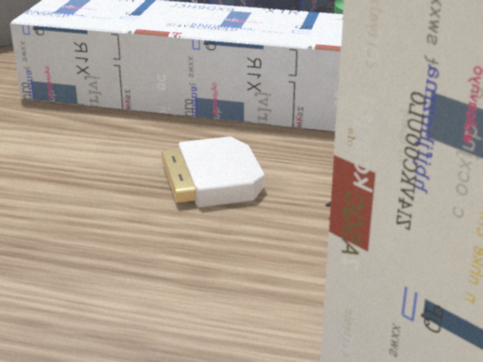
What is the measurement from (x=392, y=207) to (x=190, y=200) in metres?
0.157

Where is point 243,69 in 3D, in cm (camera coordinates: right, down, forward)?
(0.1, -4.9, 36.5)

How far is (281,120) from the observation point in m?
0.373

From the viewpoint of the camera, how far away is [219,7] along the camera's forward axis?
39.9 cm

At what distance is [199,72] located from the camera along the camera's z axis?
37.0 centimetres

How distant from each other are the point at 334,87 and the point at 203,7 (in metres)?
0.084

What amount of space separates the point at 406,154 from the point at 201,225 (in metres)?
0.154

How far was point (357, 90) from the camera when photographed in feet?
0.527

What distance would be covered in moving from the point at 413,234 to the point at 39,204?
19.0cm

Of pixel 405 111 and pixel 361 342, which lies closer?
pixel 405 111

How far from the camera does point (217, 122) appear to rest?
0.379 m

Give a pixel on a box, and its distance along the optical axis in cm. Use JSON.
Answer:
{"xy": [183, 59], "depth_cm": 36.9}

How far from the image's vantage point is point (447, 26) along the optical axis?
0.141 metres

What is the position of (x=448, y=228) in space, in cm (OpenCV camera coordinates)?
(3.9, 0.9, 15.6)

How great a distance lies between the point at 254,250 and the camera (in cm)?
28.9

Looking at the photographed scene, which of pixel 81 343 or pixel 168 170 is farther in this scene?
pixel 168 170

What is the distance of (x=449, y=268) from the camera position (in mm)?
160
